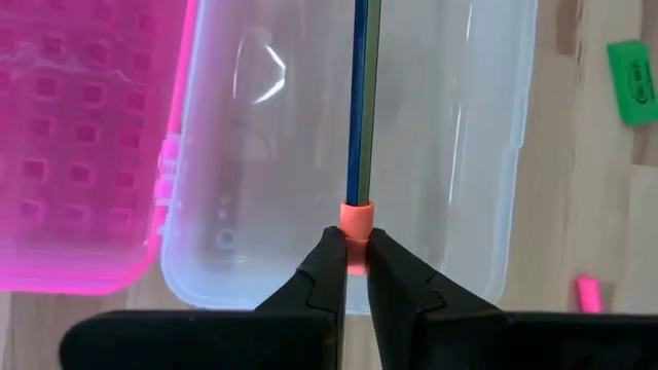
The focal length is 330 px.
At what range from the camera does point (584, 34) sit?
19.7cm

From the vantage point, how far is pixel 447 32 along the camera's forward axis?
175 mm

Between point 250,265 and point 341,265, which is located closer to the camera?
point 341,265

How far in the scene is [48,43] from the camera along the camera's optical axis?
0.139m

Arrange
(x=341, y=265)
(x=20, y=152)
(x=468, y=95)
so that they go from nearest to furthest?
(x=341, y=265), (x=20, y=152), (x=468, y=95)

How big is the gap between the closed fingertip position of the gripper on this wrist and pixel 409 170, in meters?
0.073

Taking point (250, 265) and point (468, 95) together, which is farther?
point (468, 95)

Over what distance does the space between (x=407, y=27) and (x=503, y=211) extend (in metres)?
0.111

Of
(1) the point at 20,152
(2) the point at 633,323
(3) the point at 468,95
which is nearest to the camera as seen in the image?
(2) the point at 633,323

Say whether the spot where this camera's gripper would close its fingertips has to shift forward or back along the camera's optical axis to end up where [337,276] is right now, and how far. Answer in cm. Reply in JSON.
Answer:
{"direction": "back", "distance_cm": 3.8}

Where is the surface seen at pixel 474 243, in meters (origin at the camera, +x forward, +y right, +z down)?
(0.177, 0.076, 0.030)

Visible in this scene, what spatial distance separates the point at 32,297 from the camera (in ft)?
0.455

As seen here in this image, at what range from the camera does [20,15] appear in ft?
0.449

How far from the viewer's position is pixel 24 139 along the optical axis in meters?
0.136

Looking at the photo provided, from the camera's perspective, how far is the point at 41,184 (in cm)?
13.7

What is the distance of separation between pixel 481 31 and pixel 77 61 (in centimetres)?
19.6

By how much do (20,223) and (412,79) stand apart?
18.7 cm

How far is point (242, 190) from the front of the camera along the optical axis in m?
0.153

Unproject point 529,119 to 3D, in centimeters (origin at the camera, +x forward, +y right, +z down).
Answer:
(18.7, 11.3, -3.9)

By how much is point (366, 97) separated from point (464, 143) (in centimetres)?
10.6

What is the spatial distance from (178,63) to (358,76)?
0.328ft

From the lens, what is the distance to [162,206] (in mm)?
117

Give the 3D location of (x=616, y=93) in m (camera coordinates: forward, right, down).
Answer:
(0.199, 0.173, -0.058)

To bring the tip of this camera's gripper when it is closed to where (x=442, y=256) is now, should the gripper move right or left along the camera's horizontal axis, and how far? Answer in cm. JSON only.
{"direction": "right", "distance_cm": 4.8}

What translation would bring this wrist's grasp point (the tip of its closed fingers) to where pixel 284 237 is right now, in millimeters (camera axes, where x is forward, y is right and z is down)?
(47, -32, 4)

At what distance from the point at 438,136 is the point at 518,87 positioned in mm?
59

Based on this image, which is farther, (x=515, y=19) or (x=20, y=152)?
(x=515, y=19)
